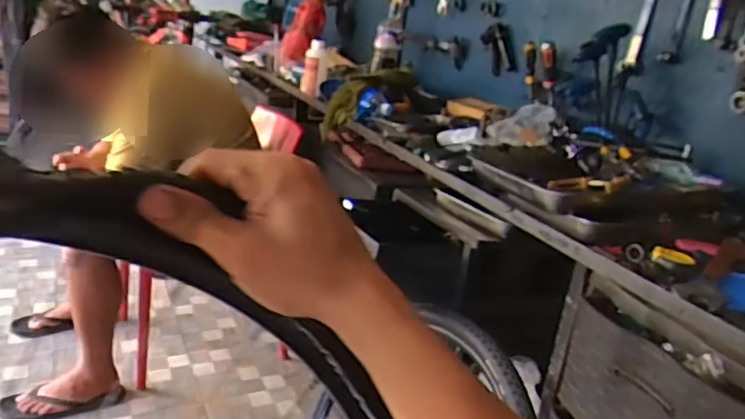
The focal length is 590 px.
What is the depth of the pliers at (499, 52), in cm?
164.4
